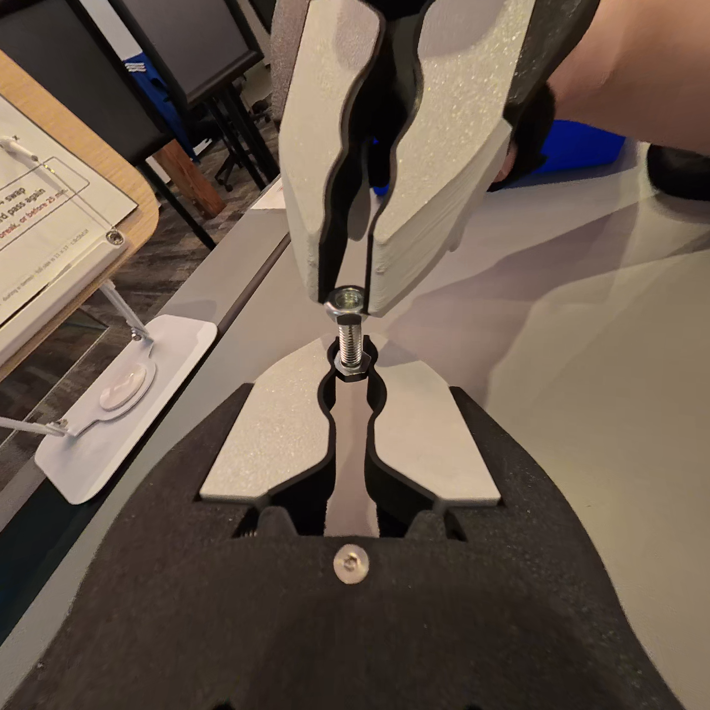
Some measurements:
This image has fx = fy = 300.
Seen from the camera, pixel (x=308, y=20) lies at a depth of 9.2 centimeters.
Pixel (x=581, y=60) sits 11.9 centimeters from the camera.
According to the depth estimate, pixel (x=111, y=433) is 32.6 centimeters from the camera.
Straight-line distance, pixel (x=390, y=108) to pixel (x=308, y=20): 3.4 centimeters.
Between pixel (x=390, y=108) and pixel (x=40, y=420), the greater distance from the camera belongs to pixel (x=40, y=420).
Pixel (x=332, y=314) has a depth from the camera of 9.3 centimeters.
